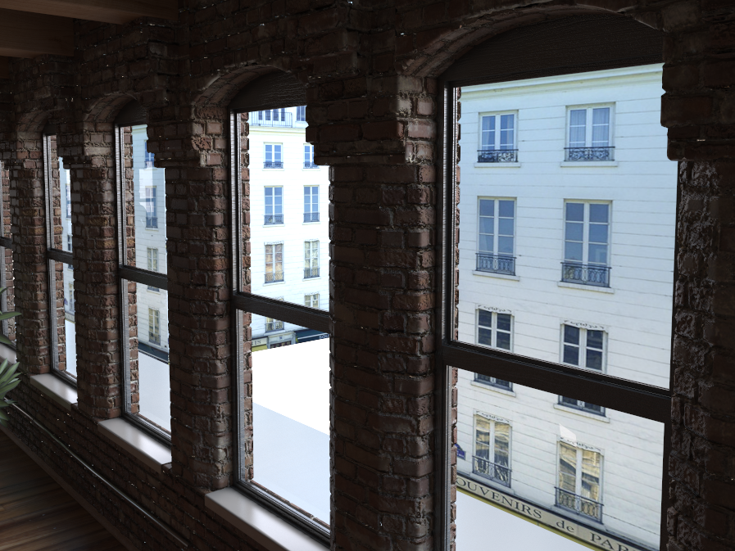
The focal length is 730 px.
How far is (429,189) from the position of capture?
2.62 meters

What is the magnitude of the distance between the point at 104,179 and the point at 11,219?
1.85m

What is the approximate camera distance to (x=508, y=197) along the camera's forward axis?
2.44m

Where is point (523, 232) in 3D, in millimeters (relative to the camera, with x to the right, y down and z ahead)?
(517, -142, 2410)

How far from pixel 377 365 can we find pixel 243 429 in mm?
1387

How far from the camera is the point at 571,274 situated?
2287 millimetres

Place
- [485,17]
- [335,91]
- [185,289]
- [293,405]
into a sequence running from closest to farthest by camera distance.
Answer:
[485,17], [335,91], [293,405], [185,289]

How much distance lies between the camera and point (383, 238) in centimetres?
265

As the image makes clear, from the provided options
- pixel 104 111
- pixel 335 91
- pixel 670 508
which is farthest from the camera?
pixel 104 111

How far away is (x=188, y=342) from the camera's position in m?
3.85

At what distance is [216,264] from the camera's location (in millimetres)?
3731

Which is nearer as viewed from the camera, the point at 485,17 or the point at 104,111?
the point at 485,17

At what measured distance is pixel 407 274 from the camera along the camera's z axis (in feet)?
8.66

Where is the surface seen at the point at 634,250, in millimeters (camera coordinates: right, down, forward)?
(778, -75, 2121)

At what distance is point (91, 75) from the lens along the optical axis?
4458 millimetres

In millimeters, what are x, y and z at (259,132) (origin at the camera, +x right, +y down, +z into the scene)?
(-532, -705, 3532)

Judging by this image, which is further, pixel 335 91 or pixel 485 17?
pixel 335 91

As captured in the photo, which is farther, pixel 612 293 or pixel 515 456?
pixel 515 456

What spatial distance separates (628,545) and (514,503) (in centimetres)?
41

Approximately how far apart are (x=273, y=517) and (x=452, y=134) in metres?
2.11

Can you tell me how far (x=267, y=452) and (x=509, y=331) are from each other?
1.69 meters

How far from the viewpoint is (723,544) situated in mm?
1822

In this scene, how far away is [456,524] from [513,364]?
701 millimetres
